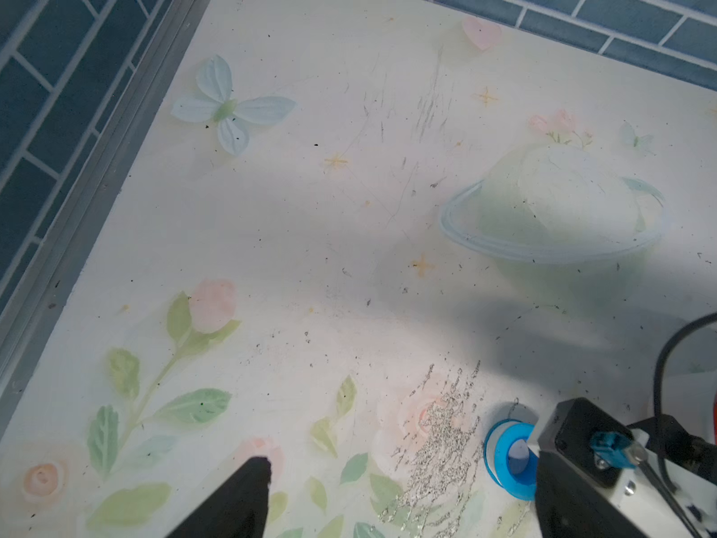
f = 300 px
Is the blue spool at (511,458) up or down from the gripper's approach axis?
down
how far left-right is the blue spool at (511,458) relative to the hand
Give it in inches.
right: 4 inches
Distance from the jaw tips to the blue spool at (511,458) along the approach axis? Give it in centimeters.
11 centimeters
